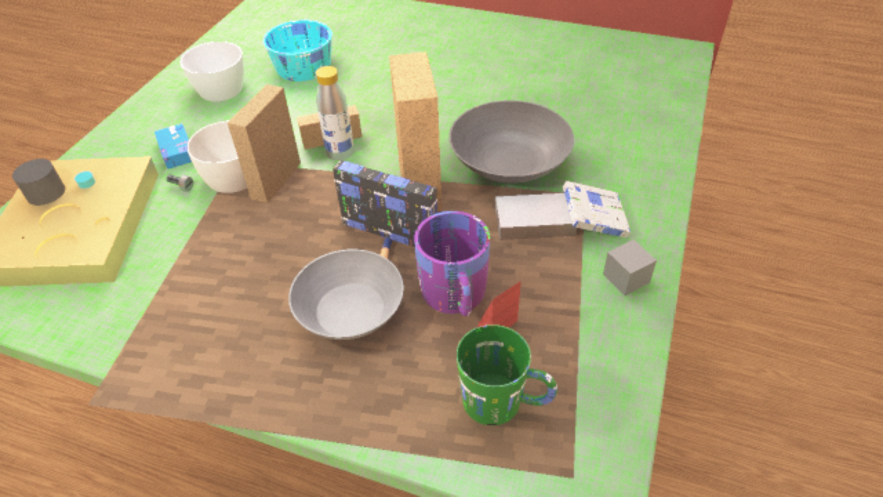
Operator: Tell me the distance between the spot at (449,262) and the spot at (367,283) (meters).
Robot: 0.15
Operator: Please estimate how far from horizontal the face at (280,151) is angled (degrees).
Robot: 90
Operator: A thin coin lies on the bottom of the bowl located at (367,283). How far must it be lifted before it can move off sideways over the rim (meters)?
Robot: 0.04
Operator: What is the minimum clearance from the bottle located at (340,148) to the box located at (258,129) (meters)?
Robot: 0.04
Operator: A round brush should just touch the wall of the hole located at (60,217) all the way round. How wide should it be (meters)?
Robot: 0.05
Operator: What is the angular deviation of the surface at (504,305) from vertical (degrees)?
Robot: 0
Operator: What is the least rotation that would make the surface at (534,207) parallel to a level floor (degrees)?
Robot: 0
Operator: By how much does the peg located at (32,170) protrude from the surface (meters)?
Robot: 0.04
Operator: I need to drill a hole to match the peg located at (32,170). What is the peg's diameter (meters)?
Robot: 0.05
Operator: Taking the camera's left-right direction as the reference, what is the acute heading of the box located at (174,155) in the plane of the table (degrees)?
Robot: 63
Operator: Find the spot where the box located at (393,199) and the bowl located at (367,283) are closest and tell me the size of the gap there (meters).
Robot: 0.06
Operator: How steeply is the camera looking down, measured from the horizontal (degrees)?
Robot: 46
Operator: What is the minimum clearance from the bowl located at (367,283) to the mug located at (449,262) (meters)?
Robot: 0.02
